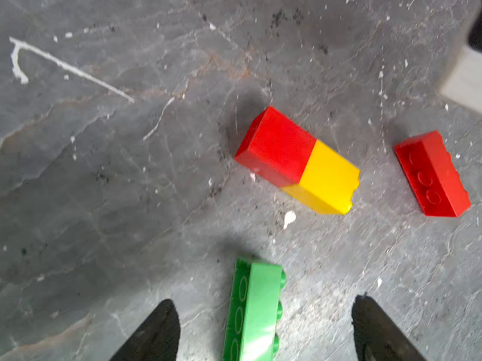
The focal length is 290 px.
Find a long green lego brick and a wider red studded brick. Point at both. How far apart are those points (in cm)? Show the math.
Long green lego brick: pixel (252, 341), depth ≈ 15.1 cm
Wider red studded brick: pixel (423, 156), depth ≈ 23.6 cm
Difference in the image plane ≈ 16.4 cm
Depth difference = 23.6 − 15.1 = 8.5 cm
Total distance = √(difference in the image plane² + depth difference²) = √(16.4² + 8.5²) = 18.5 cm
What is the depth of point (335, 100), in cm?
23.9
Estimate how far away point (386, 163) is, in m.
0.248
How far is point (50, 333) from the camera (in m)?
0.145
